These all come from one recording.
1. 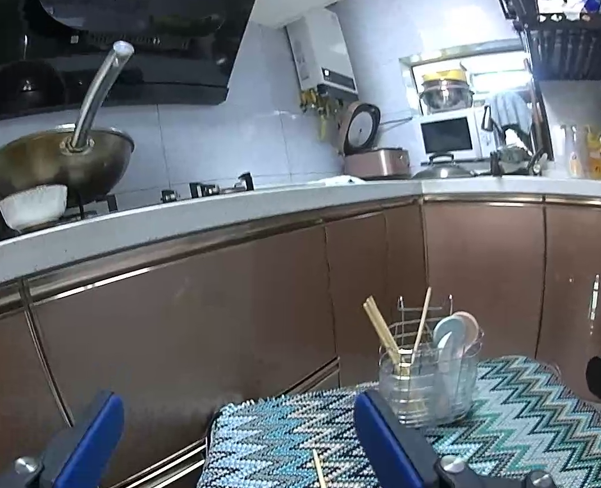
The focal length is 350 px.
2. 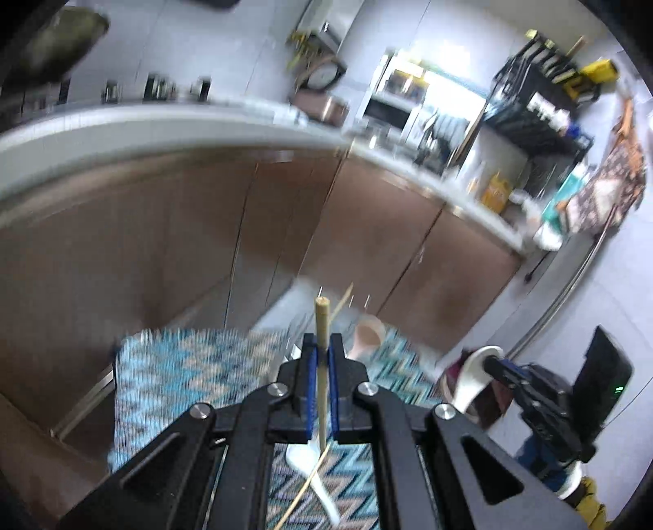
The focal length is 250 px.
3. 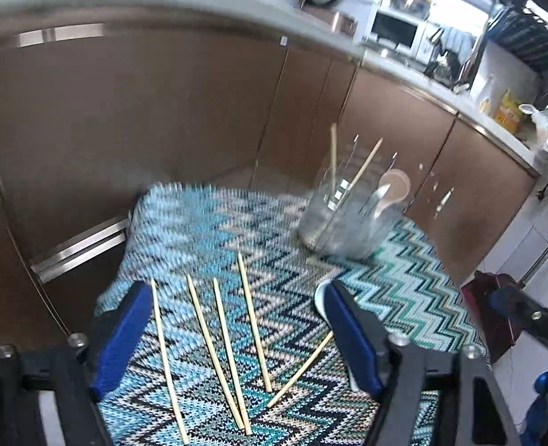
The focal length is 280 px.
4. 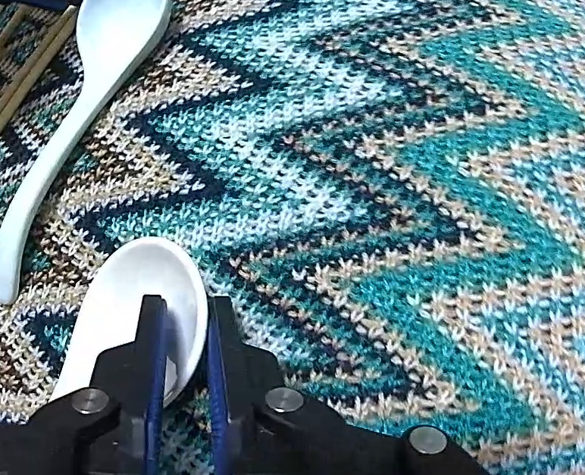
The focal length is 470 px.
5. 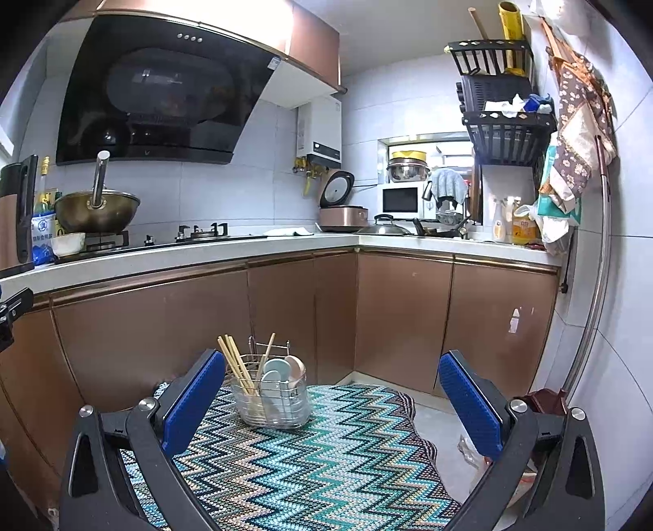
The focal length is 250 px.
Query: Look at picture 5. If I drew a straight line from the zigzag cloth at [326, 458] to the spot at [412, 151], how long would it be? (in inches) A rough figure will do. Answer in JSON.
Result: {"value_in": 64}
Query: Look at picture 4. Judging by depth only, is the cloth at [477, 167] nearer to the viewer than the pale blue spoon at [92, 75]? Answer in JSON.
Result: {"value": true}
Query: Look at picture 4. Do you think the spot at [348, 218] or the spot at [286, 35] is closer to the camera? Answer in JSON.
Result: {"value": "spot at [348, 218]"}
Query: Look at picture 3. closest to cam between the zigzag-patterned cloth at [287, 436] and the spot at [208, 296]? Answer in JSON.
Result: {"value": "zigzag-patterned cloth at [287, 436]"}
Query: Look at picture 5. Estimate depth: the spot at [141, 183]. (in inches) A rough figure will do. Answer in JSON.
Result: {"value_in": 32}
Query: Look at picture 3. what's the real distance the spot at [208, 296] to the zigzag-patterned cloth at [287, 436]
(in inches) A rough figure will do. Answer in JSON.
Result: {"value_in": 7}
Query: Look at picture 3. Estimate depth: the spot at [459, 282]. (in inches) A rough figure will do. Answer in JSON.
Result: {"value_in": 43}
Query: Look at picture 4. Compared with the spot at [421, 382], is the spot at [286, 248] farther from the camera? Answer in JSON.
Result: {"value": true}
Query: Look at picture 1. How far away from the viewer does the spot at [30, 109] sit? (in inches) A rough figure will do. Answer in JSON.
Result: {"value_in": 27}
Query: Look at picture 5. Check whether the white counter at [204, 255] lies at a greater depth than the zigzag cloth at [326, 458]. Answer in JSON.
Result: {"value": true}
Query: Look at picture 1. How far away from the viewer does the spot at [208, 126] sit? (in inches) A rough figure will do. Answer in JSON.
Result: {"value_in": 47}
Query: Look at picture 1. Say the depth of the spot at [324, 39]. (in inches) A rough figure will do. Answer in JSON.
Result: {"value_in": 60}
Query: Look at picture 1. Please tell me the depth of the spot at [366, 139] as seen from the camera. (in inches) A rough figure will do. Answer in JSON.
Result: {"value_in": 68}
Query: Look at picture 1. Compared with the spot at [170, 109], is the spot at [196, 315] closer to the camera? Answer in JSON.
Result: {"value": true}
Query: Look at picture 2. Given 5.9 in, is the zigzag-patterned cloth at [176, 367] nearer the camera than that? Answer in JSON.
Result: {"value": false}
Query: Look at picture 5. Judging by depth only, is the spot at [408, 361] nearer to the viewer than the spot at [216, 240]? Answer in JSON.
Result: {"value": false}
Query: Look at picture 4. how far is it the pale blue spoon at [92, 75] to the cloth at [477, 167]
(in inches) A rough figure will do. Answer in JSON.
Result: {"value_in": 6}
